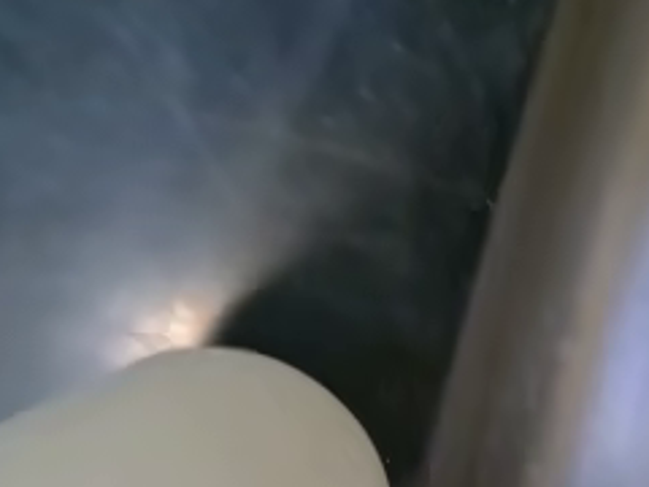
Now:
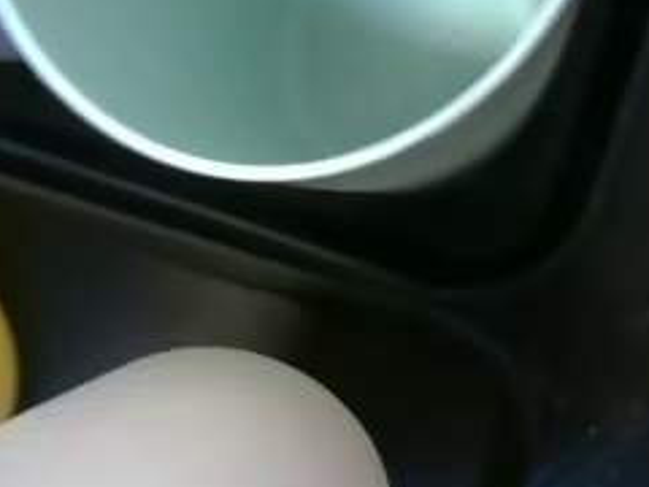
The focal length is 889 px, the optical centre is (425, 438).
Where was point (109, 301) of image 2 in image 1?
out of view
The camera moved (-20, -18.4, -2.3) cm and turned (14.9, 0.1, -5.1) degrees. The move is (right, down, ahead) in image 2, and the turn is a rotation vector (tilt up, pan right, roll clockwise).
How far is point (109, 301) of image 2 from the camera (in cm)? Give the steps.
Match in image 1: out of view, so can't triangulate
Depth ≈ 18.8 cm
